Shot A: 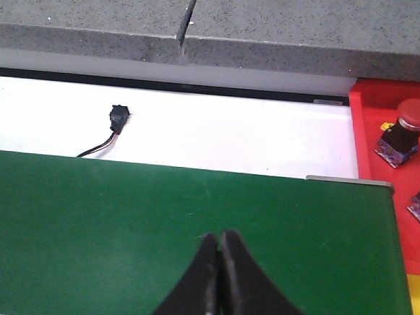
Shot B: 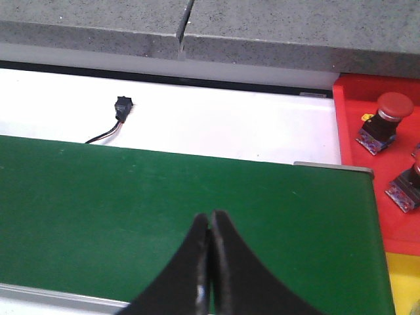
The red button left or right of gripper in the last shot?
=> Right
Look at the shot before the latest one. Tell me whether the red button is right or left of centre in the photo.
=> Right
